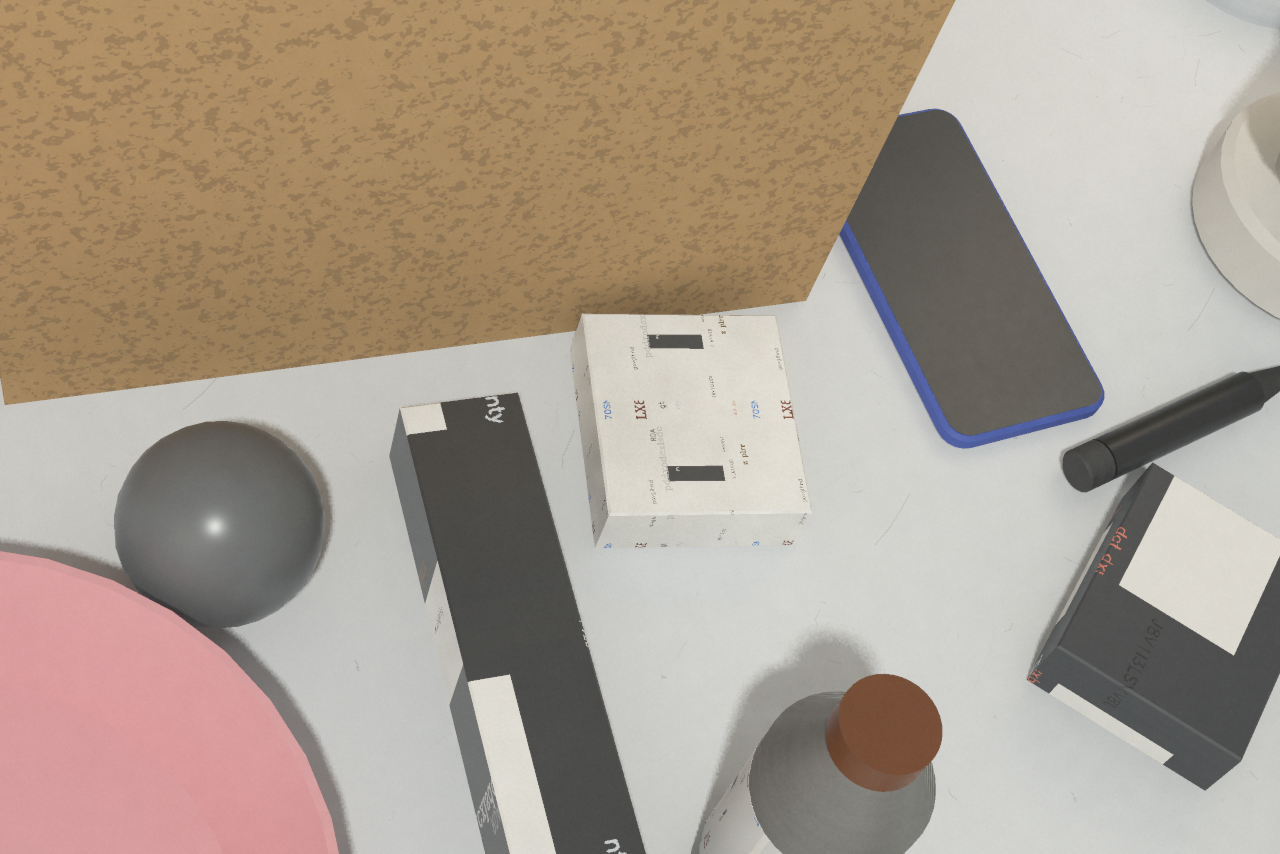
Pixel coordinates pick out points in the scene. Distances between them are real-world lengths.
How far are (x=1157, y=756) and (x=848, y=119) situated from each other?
24.9 cm

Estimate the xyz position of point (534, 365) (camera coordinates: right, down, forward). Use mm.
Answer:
(-39, -23, 775)

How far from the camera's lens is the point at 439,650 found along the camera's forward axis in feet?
2.31

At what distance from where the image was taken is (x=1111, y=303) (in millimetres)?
847

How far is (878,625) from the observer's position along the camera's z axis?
29.52 inches

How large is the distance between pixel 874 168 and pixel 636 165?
0.17m

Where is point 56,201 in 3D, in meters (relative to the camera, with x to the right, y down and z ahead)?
(-0.175, -0.068, 0.631)

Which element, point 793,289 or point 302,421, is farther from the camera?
point 793,289

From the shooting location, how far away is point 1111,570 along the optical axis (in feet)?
2.45

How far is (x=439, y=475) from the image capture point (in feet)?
2.31

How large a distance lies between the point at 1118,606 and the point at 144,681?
333 millimetres

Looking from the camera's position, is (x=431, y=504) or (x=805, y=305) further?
(x=805, y=305)

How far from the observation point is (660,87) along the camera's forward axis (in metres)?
0.67

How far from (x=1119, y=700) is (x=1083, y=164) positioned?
0.839ft

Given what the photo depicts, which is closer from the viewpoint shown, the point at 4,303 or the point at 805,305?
the point at 4,303

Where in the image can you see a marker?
(1169,428)

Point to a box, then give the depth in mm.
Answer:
[1172, 629], 739 mm

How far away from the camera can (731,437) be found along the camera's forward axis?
2.445ft

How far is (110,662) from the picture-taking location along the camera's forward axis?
0.66 metres
